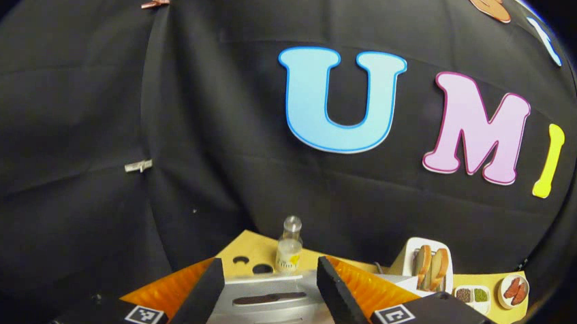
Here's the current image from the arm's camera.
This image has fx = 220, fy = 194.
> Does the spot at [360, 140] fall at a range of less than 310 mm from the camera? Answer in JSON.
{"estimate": false}
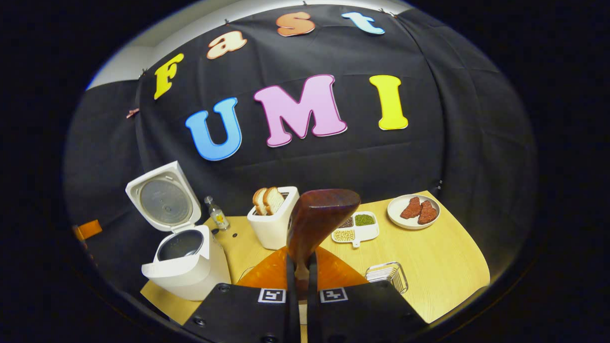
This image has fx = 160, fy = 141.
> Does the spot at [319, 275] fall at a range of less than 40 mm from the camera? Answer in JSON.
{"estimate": false}
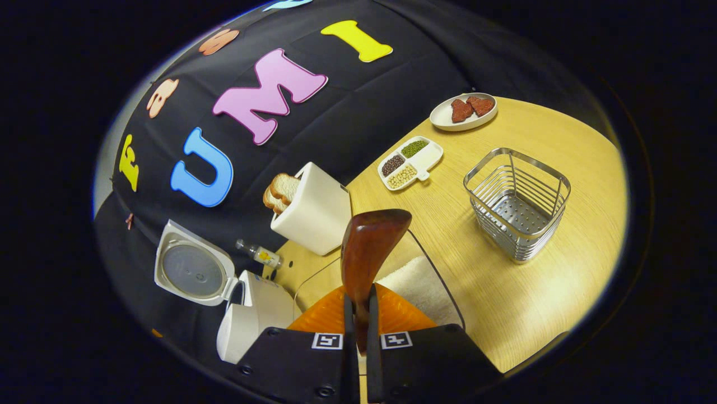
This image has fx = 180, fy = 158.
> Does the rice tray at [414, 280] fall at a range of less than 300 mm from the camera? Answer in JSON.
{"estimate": true}
